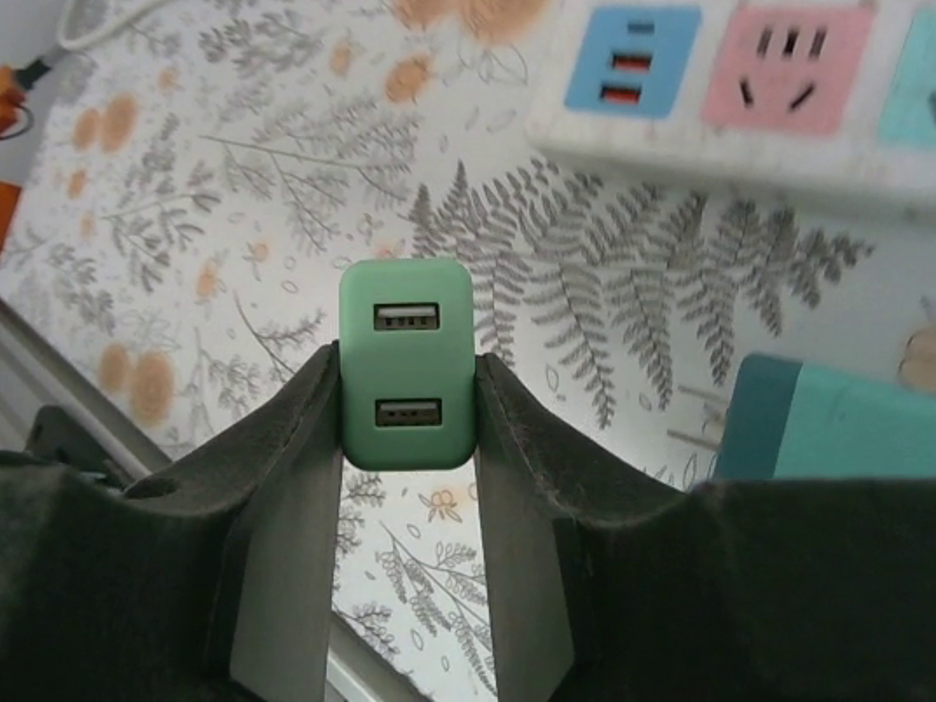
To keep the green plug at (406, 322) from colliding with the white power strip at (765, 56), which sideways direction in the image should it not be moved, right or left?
right
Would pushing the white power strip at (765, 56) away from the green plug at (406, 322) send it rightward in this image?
yes
